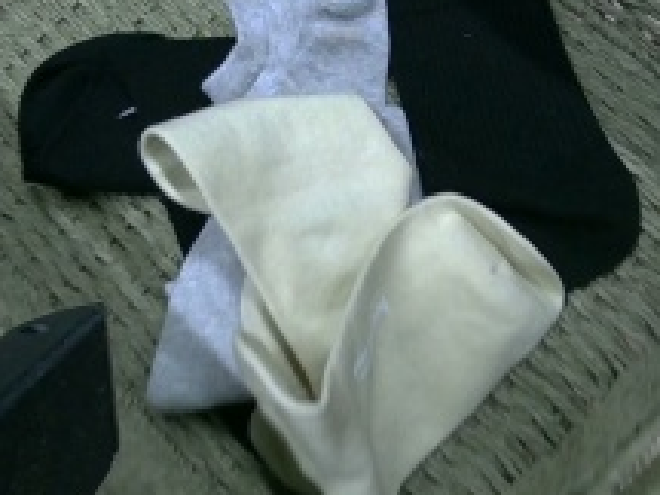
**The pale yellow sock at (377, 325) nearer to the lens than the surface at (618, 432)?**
No

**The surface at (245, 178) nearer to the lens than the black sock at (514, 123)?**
Yes

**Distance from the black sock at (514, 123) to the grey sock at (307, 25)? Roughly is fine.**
4 inches

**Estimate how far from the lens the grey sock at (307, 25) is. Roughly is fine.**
11 inches

